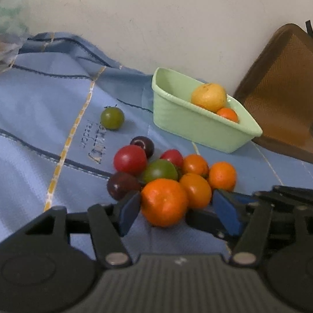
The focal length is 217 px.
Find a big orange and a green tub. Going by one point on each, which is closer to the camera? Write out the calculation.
Big orange: pixel (163, 202), depth ≈ 15.5 cm
Green tub: pixel (198, 124), depth ≈ 28.3 cm
Comparison: 15.5 < 28.3
Answer: big orange
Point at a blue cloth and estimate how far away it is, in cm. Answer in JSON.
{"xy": [15, 124], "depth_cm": 17.3}
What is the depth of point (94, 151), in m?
0.204
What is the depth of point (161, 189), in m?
0.160
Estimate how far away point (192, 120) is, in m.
0.280
